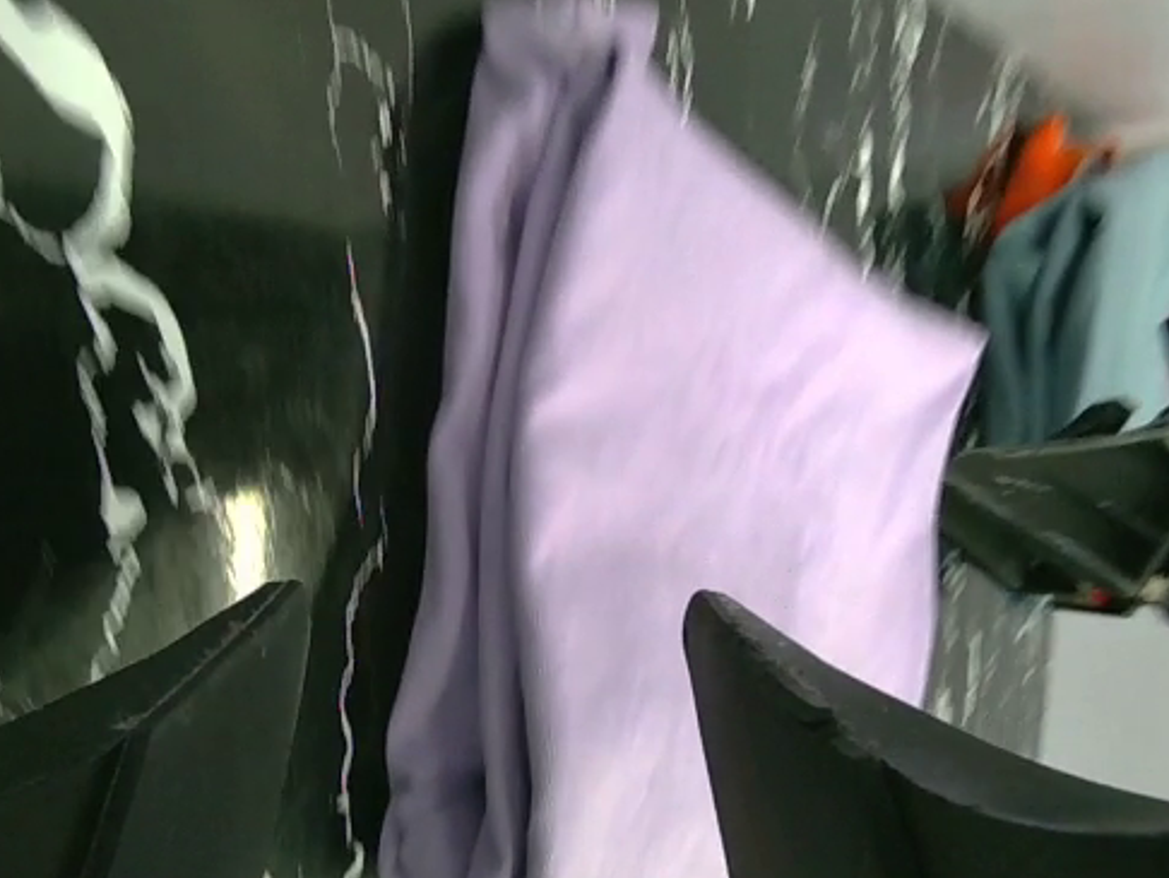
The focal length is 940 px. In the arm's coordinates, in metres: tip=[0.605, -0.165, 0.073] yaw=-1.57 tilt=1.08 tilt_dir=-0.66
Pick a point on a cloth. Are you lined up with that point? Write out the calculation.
Cloth: pixel (689, 402)
Going straight down, the gripper lands at: (294, 574)
Error right in the image ≈ 0.096 m
Error up in the image ≈ 0.035 m
Image right, in the arm's axes = (cos(yaw), sin(yaw)) = (cos(-1.57), sin(-1.57)) = (0.001, -1.000)
Image up, in the arm's axes = (-sin(yaw), cos(yaw)) = (1.000, 0.001)
Move = error right * image right + error up * image up = 0.096 * (0.001, -1.000) + 0.035 * (1.000, 0.001) = (0.035, -0.096) m
Goal = tip + move = (0.605, -0.165) + (0.035, -0.096) = (0.640, -0.261) m
Length of the move = sqrt(0.035^2 + (-0.096)^2) = 0.102 m
Lined up (within 0.02 m)? 0.102 >= 0.02, so no
